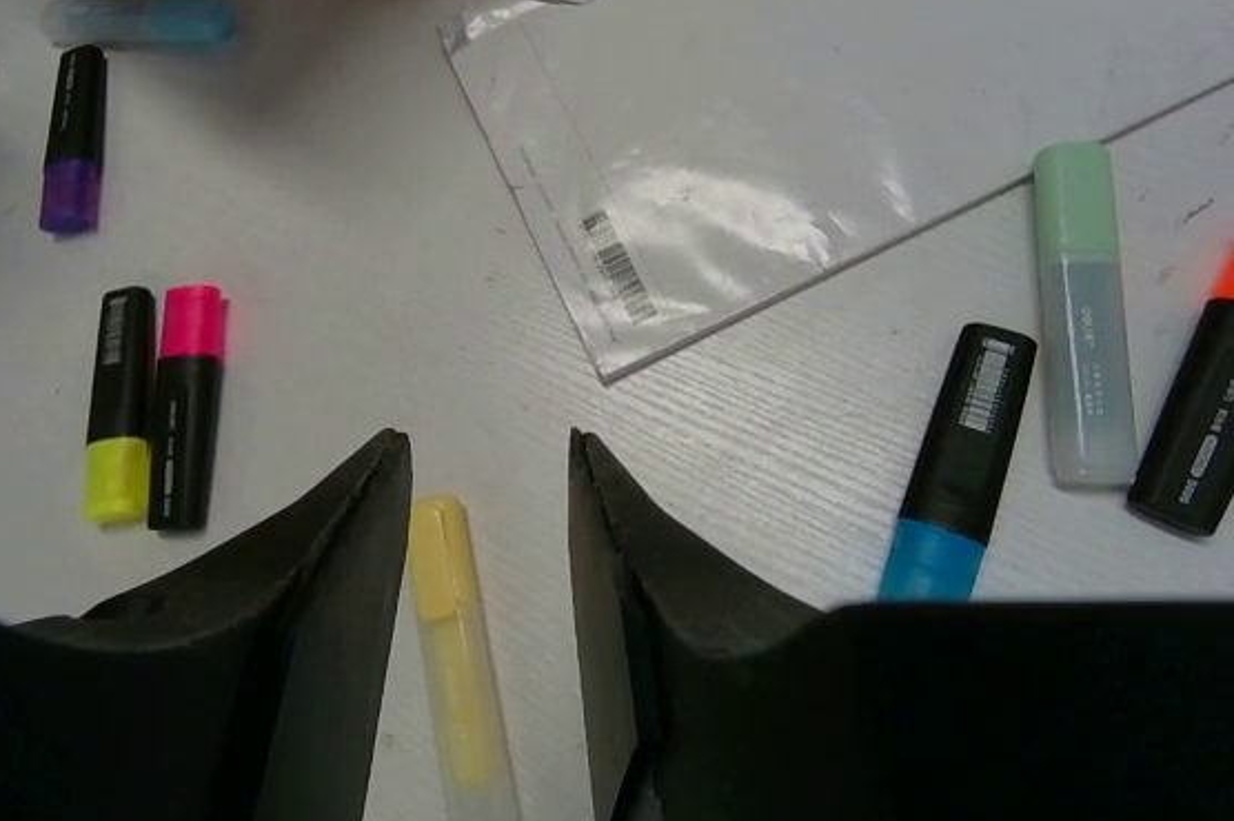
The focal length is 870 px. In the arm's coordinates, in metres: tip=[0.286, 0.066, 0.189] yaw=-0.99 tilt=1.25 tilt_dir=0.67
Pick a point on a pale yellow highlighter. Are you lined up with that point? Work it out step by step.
Pale yellow highlighter: at (458, 666)
Going straight down, the gripper lands at: (630, 570)
Gap right in the picture ~ -0.060 m
Gap up in the picture ~ -0.033 m
Picture right, in the arm's axes = (cos(yaw), sin(yaw)) = (cos(-0.99), sin(-0.99)) = (0.549, -0.836)
Picture up, in the arm's axes = (-sin(yaw), cos(yaw)) = (0.836, 0.549)
Move = gap right * picture right + gap up * picture up = -0.060 * (0.549, -0.836) + (-0.033) * (0.836, 0.549) = (-0.061, 0.032) m
Goal = tip + move = (0.286, 0.066) + (-0.061, 0.032) = (0.225, 0.098) m
Distance to move = sqrt((-0.061)**2 + 0.032**2) = 0.069 m
Lined up (within 0.02 m)? 0.069 >= 0.02, so no
